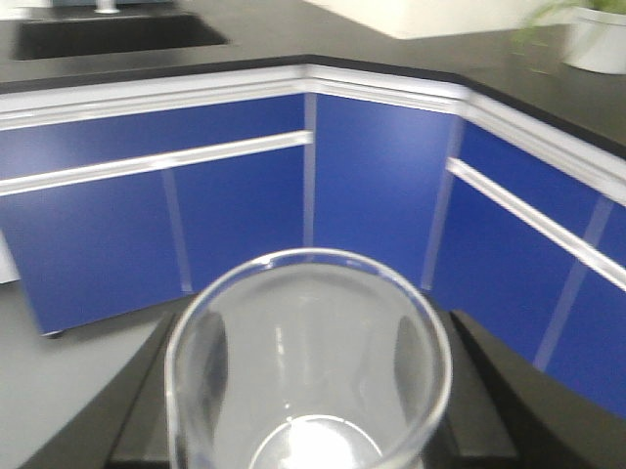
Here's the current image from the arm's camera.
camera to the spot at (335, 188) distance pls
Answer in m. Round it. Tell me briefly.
Its depth is about 1.37 m.
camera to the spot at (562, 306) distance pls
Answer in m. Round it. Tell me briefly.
Its depth is about 1.00 m.
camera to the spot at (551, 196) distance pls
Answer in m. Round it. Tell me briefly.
Its depth is about 0.97 m.
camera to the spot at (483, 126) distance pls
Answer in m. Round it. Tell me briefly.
Its depth is about 1.09 m.
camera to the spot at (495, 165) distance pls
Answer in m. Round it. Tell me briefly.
Its depth is about 1.09 m.
